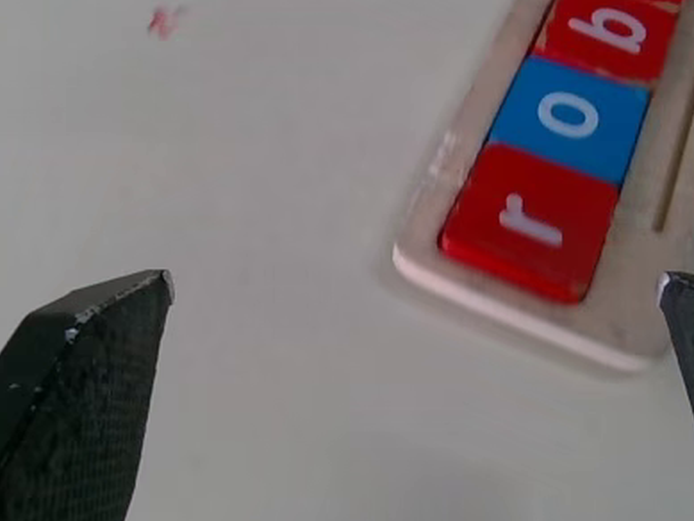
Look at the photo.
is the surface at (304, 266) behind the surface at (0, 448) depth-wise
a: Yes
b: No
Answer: a: Yes
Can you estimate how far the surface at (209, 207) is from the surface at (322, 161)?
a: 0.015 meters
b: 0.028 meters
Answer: b: 0.028 meters
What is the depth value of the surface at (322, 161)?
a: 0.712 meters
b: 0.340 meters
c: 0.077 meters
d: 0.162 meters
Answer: d: 0.162 meters
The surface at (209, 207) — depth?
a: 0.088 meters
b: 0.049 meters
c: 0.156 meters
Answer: c: 0.156 meters
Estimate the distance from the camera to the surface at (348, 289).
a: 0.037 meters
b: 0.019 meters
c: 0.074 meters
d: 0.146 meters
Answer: d: 0.146 meters
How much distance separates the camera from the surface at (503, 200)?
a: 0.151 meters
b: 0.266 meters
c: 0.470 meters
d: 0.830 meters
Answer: a: 0.151 meters
